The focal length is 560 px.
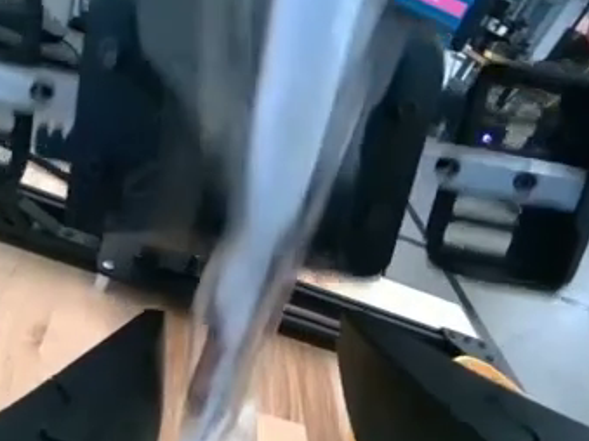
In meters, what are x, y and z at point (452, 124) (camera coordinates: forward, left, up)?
(0.156, -0.040, 0.025)

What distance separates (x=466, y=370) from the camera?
0.084 meters

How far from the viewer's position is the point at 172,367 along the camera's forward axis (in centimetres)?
44.0

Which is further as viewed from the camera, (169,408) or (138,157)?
(169,408)

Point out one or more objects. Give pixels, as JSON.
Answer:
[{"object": "wrapped toothbrush", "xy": [273, 181]}]

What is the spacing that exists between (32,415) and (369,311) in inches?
23.23

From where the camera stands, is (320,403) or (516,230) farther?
(320,403)

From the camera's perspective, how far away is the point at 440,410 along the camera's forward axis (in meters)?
0.073

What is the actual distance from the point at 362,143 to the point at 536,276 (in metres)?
0.068

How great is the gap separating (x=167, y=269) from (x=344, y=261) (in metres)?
0.394

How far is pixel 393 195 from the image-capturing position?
0.441 feet

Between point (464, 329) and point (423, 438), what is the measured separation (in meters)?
0.689

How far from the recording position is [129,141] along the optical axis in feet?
0.398

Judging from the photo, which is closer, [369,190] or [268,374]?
[369,190]

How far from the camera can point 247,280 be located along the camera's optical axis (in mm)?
79

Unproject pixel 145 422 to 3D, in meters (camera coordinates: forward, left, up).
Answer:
(0.084, 0.023, -0.031)

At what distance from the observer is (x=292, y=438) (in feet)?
1.454

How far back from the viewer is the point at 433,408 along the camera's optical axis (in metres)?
0.075
